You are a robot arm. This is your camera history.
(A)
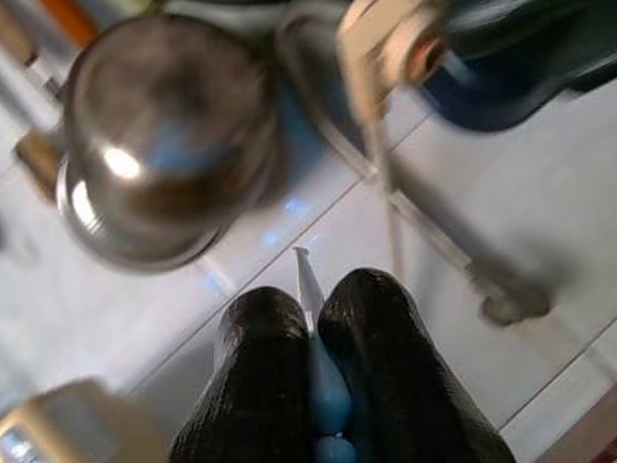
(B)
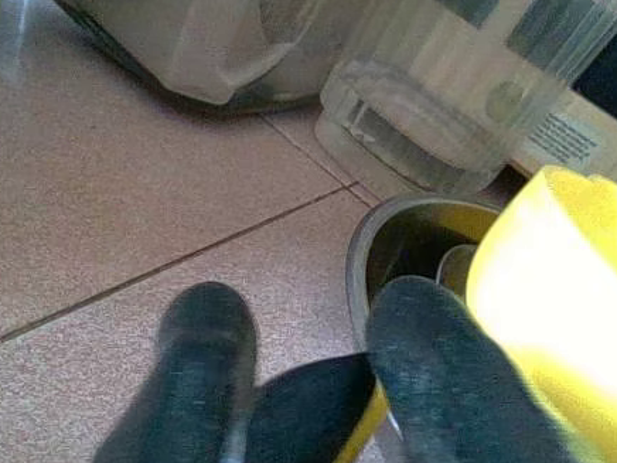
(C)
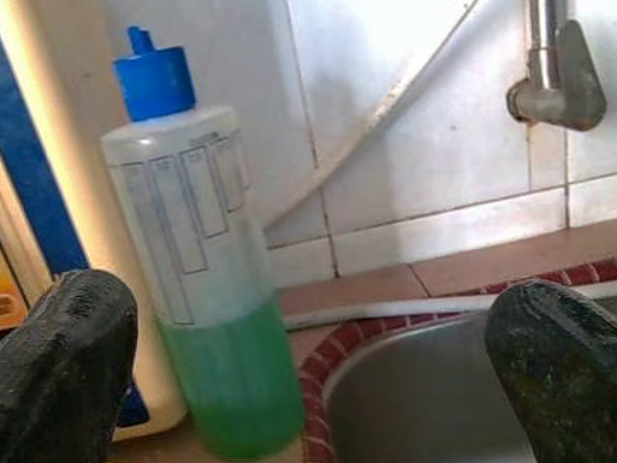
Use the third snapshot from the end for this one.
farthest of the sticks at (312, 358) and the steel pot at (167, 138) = steel pot
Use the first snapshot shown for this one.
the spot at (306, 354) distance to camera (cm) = 8.0
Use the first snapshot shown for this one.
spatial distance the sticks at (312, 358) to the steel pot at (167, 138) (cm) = 36.0
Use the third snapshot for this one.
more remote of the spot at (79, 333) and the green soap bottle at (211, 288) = green soap bottle at (211, 288)
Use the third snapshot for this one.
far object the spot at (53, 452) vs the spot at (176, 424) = spot at (176, 424)
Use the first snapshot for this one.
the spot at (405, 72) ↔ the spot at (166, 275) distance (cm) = 29.8
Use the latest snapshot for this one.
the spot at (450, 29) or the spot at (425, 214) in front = spot at (450, 29)
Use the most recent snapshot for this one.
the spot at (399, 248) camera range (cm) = 46.9
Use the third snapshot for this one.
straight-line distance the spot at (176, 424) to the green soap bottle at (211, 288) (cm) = 9.0
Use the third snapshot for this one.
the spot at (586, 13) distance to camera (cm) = 42.8
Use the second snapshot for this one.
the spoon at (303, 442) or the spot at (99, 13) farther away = spot at (99, 13)
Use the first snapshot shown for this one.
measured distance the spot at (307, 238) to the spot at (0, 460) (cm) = 30.4
